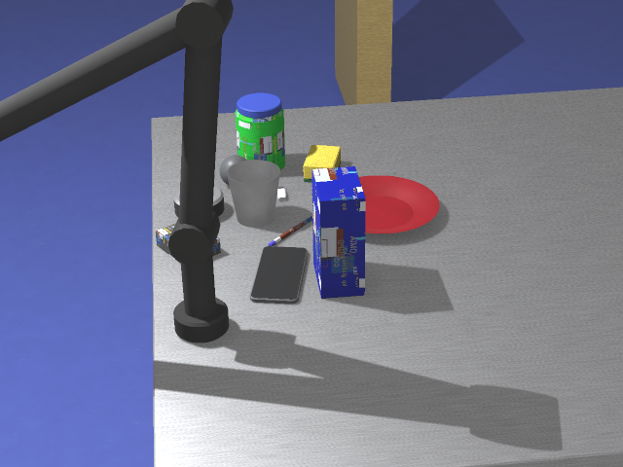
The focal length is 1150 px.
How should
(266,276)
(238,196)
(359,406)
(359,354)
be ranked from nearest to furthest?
(359,406) < (359,354) < (266,276) < (238,196)

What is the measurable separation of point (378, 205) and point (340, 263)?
29.1 centimetres

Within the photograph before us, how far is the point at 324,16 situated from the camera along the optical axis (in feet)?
15.87

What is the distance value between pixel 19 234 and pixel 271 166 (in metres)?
1.58

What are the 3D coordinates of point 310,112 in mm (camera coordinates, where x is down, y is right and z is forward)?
(-245, -3, 2322)

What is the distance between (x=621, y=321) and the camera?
1679mm

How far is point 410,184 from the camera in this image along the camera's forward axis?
6.603 feet

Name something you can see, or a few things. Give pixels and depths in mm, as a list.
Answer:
- plate (396, 204): 1980 mm
- sponge (321, 160): 2064 mm

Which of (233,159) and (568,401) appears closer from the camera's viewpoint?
(568,401)

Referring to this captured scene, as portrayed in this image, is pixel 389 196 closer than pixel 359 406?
No

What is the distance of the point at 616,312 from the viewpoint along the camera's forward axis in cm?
169.8

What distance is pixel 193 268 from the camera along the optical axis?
1.60 metres

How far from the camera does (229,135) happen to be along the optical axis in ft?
7.33

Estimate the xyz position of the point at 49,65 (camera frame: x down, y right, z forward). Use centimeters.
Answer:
(-64.6, -100.9, 441.3)

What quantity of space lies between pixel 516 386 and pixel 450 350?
116 millimetres

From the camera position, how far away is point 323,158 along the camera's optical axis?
2.07m

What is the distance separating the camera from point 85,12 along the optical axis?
16.156ft

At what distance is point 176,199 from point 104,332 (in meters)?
1.04
